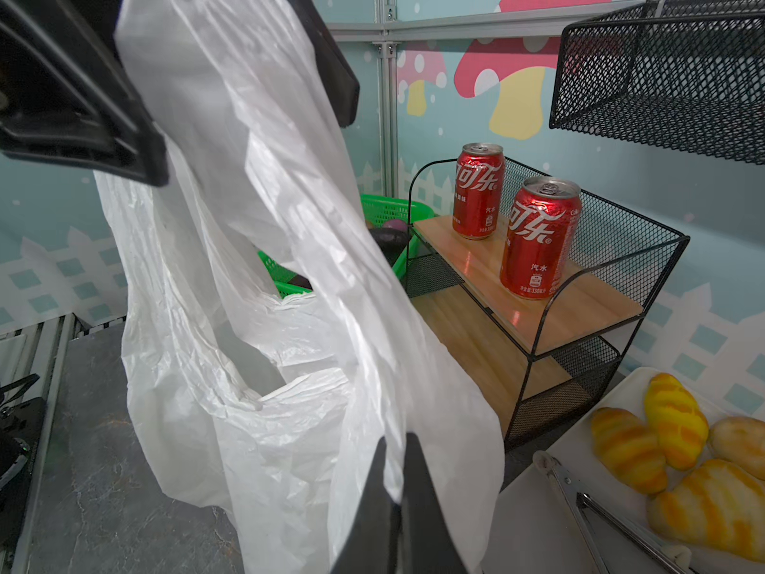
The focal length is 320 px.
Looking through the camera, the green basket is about 79 cm away.
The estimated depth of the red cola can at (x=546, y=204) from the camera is 30 cm.
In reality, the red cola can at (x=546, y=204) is 6 cm wide.
